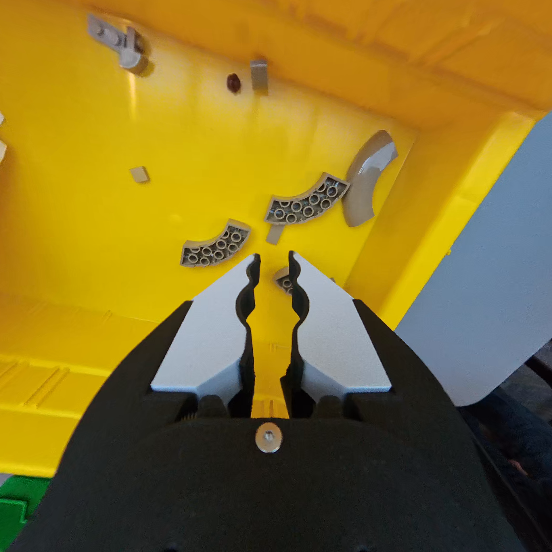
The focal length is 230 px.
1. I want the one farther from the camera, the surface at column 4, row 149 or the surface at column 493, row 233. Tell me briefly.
The surface at column 493, row 233, I'd say.
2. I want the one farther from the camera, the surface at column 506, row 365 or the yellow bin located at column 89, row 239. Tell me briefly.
The surface at column 506, row 365, I'd say.
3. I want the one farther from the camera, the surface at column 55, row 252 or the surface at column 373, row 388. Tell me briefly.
The surface at column 55, row 252, I'd say.
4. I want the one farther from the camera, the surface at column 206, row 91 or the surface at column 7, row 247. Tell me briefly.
The surface at column 7, row 247, I'd say.
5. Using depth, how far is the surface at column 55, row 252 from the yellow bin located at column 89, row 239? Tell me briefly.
Looks like 2.9 centimeters.
